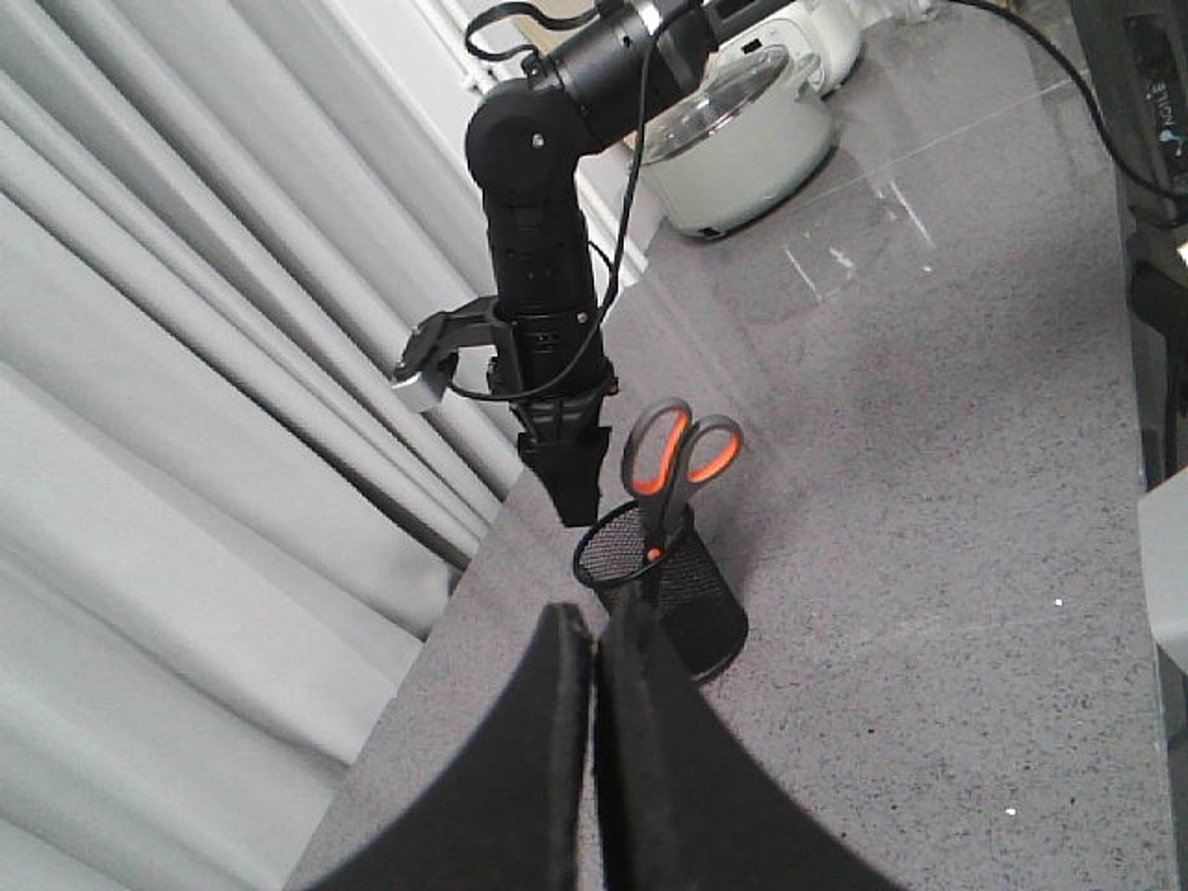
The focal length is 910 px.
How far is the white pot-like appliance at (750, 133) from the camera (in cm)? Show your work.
Actual size ≈ 22.6 cm
Edges: (657, 192), (816, 93)
Size in pixels = √((816 − 657)² + (192 − 93)²) = 187 px
Distance from the camera = focal length × actual size / size in pixels = 910 × 22.6 / 187 = 110.0 cm
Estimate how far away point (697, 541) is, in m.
0.60
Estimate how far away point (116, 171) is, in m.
0.81
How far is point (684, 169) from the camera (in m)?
1.13
